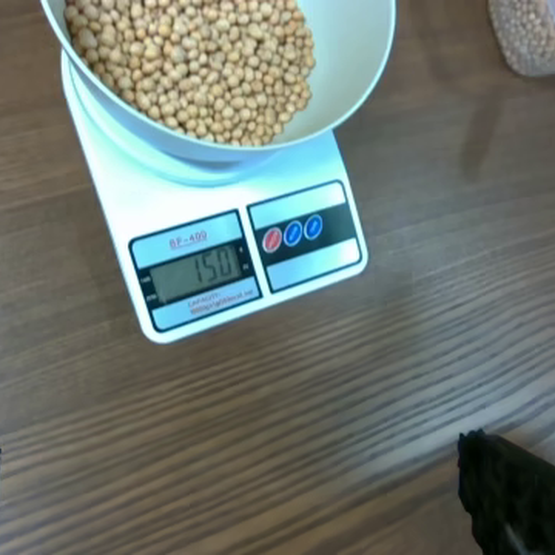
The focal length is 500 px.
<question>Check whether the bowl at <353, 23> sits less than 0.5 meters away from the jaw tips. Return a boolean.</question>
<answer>True</answer>
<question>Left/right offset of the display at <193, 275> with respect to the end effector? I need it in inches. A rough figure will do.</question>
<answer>left by 1</answer>
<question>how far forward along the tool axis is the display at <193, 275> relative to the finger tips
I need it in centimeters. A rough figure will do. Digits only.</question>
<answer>19</answer>
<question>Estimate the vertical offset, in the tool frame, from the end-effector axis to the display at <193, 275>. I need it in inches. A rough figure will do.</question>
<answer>down by 2</answer>
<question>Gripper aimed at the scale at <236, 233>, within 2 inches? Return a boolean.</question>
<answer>True</answer>
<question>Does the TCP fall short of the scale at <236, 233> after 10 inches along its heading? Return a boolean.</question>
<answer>False</answer>
